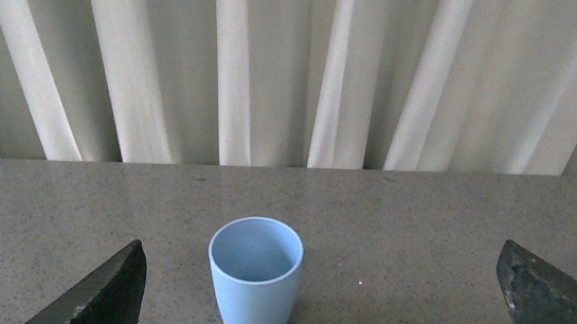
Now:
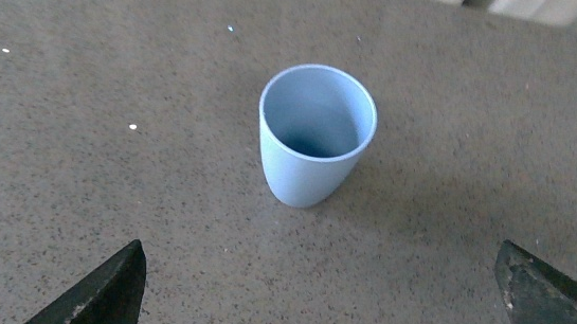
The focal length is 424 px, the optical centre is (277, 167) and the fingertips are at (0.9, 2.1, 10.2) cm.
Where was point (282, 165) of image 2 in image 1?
[234, 297]
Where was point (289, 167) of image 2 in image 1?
[241, 297]
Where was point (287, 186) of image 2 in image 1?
[243, 321]
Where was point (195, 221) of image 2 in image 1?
out of view
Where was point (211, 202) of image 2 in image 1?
out of view
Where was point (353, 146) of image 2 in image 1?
[290, 268]
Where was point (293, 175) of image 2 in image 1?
[246, 303]
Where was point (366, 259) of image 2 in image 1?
out of view
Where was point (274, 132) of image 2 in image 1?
[223, 271]
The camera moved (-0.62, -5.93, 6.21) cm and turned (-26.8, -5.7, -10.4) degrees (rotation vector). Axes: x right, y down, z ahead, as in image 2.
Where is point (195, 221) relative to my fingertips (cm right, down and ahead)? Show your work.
Match in image 1: out of view, so can't triangulate
Estimated depth ≈ 34.0 cm
Right of the camera = (x - centre x) * depth / focal length = (195 - 277) * 34.0 / 424 = -6.6 cm
Down from the camera = (y - centre y) * depth / focal length = (221 - 167) * 34.0 / 424 = 4.3 cm
Offset = (right, down, depth) - fingertips = (-6.6, 4.3, 34.0) - (0.9, 2.1, 10.2) = (-7.5, 2.2, 23.8) cm
Between the fingers? no
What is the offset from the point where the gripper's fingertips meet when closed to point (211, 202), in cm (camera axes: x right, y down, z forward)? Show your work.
Match in image 1: out of view, so can't triangulate
Estimated depth ≈ 34.9 cm
Right of the camera = (x - centre x) * depth / focal length = (211 - 277) * 34.9 / 424 = -5.4 cm
Down from the camera = (y - centre y) * depth / focal length = (202 - 167) * 34.9 / 424 = 2.9 cm
Offset = (right, down, depth) - fingertips = (-5.4, 2.9, 34.9) - (0.9, 2.1, 10.2) = (-6.3, 0.8, 24.7) cm
Between the fingers? no
